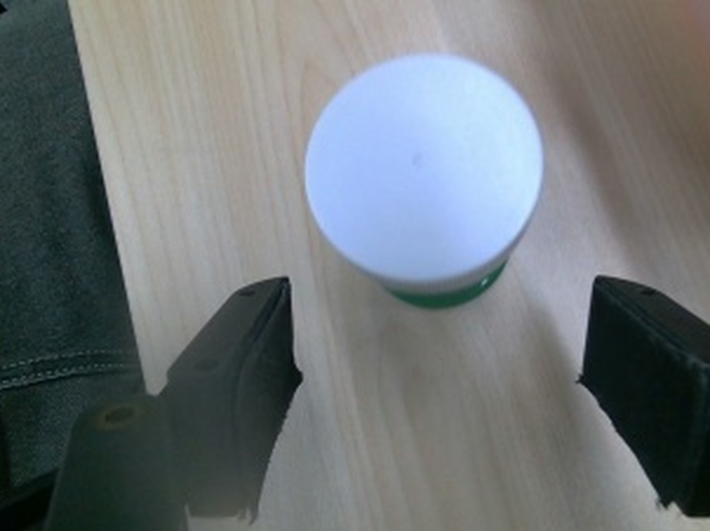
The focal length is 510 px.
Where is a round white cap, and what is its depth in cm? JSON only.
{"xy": [424, 158], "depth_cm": 8.3}
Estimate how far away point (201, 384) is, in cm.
7.0
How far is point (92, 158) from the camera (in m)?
0.228
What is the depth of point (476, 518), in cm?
12.7
